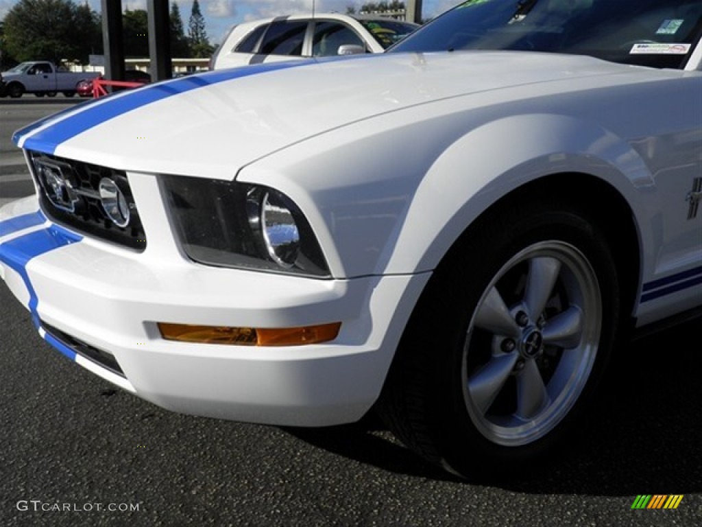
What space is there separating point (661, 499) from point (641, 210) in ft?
2.57

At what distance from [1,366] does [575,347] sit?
2087mm

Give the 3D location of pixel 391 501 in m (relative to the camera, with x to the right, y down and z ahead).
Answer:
(0.11, 0.63, 1.88)

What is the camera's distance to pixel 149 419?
7.54 ft

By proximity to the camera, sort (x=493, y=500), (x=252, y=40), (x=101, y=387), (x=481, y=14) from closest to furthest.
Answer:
(x=493, y=500), (x=101, y=387), (x=481, y=14), (x=252, y=40)

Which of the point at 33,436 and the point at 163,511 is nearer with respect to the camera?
the point at 163,511

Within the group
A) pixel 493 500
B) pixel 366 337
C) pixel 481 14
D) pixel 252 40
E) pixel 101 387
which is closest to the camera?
pixel 366 337

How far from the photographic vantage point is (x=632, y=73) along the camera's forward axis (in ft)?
7.20

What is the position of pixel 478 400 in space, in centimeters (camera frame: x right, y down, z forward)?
(34, 36, 188)

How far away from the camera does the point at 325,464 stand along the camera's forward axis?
2059 mm

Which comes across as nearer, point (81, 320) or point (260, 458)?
point (81, 320)

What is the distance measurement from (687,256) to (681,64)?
648 millimetres

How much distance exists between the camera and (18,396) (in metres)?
2.46

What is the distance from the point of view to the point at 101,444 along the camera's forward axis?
215cm

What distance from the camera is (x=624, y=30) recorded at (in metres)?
2.58

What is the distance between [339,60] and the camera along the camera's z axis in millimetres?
2576

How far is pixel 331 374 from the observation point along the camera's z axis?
1.59 m

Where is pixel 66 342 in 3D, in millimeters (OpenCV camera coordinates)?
(-763, 210, 1916)

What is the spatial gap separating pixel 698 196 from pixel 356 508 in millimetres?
1383

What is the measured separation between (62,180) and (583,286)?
1.51 meters

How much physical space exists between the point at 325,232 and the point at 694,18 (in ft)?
5.71

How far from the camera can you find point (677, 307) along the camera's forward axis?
234 centimetres

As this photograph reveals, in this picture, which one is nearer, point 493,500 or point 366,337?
point 366,337
